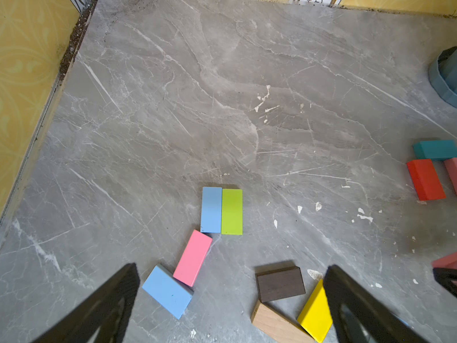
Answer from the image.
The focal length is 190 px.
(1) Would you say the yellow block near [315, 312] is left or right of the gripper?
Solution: right
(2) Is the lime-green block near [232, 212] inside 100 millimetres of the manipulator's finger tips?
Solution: no
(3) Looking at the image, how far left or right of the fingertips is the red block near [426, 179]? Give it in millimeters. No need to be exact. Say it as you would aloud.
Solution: right three hundred thirteen millimetres
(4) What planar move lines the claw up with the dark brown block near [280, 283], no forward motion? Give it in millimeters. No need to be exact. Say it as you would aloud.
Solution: right sixty-eight millimetres and down one hundred fifty-two millimetres
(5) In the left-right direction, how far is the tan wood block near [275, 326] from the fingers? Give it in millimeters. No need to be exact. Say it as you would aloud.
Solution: right fifty-nine millimetres
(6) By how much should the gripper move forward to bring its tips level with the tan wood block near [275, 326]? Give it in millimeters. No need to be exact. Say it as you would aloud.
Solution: sixty-six millimetres
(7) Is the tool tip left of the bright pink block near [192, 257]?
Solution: no
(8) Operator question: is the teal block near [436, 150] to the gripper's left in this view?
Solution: no
